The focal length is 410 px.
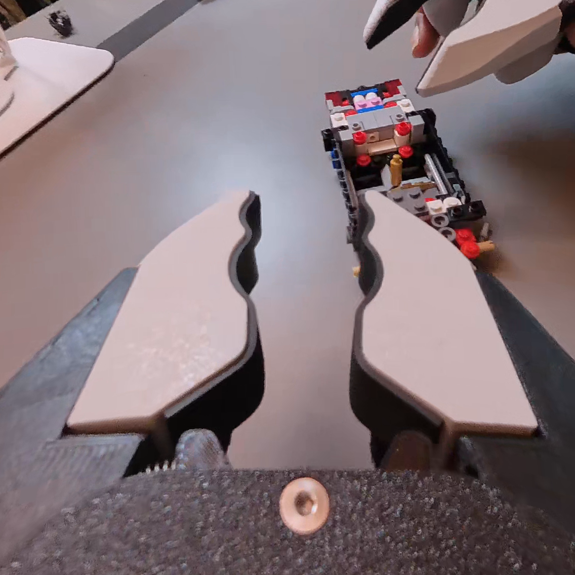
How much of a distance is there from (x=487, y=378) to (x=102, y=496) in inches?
2.32

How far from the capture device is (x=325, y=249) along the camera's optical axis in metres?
0.210

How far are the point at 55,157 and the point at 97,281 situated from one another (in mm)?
129

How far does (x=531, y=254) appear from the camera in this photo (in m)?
0.185

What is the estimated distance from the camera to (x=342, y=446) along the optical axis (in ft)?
0.542

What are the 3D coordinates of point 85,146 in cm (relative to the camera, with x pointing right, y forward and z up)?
(-14.6, 29.5, 10.7)

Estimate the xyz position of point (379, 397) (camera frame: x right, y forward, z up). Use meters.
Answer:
(0.016, 0.072, -0.018)

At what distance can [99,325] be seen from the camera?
81mm

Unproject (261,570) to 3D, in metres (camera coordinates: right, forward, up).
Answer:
(-0.002, 0.049, -0.029)

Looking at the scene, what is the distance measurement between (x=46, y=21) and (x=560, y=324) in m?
0.558

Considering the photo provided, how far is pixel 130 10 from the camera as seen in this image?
408 mm

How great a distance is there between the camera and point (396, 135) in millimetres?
212

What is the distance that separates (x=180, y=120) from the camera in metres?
0.291

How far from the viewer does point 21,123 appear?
1.046 ft

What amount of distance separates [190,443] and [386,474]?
0.027 meters

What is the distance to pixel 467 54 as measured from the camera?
144mm

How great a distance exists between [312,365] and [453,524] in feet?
0.431

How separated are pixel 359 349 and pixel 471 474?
2.5 centimetres
